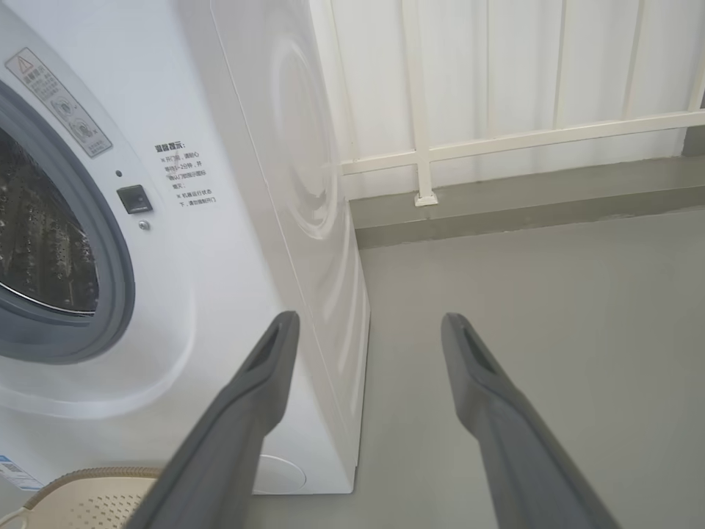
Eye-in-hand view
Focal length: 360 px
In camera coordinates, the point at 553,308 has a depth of 759 mm.
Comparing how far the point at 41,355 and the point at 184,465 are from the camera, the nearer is the point at 184,465.
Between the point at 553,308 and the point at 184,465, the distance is 838 mm.
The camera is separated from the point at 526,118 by 1103 mm.
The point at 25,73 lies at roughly 258 mm from the camera.
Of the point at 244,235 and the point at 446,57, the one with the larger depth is the point at 446,57.
